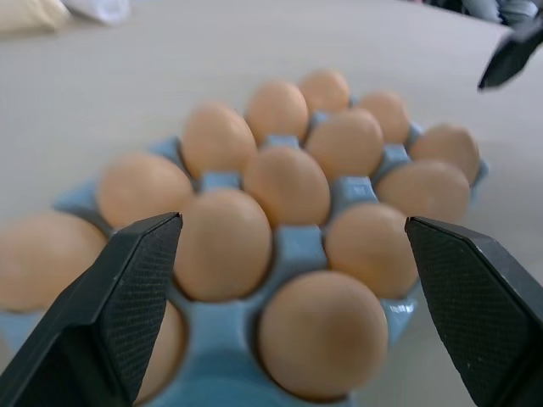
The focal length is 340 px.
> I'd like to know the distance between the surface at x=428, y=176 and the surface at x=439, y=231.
9.7 cm
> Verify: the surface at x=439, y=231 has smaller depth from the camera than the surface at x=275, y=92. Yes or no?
Yes
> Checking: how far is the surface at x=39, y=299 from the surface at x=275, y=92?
16.3 cm
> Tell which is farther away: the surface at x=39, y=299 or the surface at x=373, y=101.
The surface at x=373, y=101
